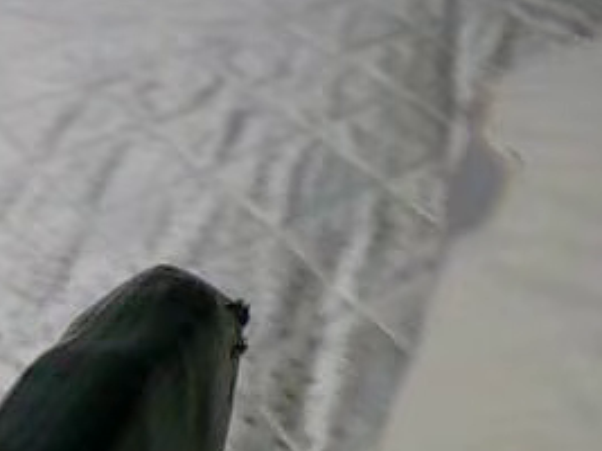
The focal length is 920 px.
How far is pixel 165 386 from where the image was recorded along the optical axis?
0.265ft

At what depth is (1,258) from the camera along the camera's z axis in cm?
68.2

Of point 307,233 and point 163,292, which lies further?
point 307,233

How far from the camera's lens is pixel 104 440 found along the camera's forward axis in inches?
2.77

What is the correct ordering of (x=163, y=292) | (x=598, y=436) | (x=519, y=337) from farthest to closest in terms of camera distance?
(x=519, y=337) > (x=598, y=436) > (x=163, y=292)

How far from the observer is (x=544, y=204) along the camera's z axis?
0.422 metres

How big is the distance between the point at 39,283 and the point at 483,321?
14.35 inches

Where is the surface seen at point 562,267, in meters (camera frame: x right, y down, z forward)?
(0.111, 0.018, 0.380)

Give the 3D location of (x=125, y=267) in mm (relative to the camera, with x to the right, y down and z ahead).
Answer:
(-117, 30, 656)

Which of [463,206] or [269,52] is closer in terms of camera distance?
[463,206]

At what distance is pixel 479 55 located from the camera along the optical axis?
0.832 meters

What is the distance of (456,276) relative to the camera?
427 mm

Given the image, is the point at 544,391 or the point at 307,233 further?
the point at 307,233

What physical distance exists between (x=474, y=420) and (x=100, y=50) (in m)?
0.660

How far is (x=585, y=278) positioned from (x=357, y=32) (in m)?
0.560

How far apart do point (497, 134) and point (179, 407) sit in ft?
1.492

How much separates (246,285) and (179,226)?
8.6 cm

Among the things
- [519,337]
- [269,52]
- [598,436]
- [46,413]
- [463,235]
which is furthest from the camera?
[269,52]

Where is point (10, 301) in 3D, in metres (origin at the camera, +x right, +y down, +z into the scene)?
(-0.187, 0.051, 0.643)

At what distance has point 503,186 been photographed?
0.463 meters

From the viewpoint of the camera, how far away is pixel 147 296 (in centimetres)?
9.1

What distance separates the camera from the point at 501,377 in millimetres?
356

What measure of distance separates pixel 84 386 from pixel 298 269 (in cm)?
55.9
